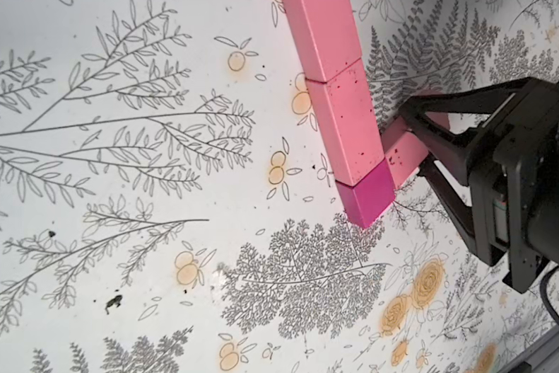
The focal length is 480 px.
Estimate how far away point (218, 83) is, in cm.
20.7
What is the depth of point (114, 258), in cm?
19.4
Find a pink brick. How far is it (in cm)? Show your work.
Location: (343, 105)
Edges: (334, 75), (364, 176)
Size in pixels = sqrt((364 - 334)^2 + (176 - 75)^2) = 105 px
Actual size: about 5.7 cm
Depth = focal length * actual size / size in pixels = 480 * 5.7 / 105 = 26.1 cm
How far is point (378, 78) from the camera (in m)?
0.278
